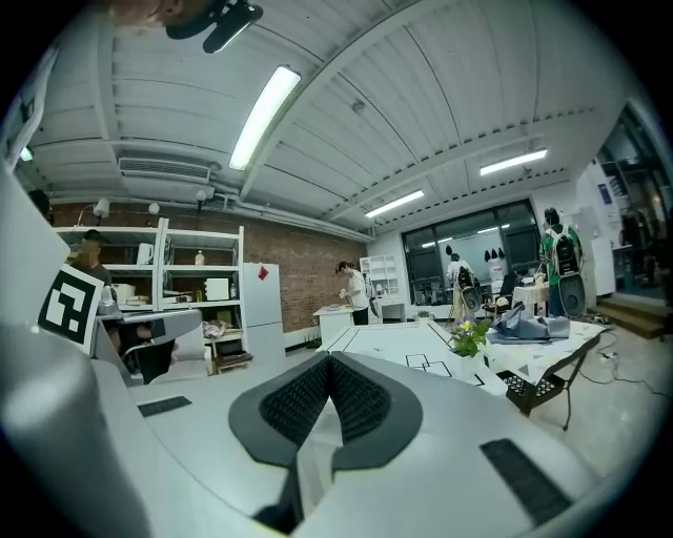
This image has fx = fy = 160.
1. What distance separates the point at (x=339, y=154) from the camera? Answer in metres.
1.926 m
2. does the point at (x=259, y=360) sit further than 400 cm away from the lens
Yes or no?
No
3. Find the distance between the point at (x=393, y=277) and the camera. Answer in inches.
160.7 in
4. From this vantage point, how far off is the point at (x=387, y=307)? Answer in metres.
4.297 m
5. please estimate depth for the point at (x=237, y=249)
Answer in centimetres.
217.2 cm
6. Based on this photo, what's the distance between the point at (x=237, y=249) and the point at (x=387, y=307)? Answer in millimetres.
3892 mm
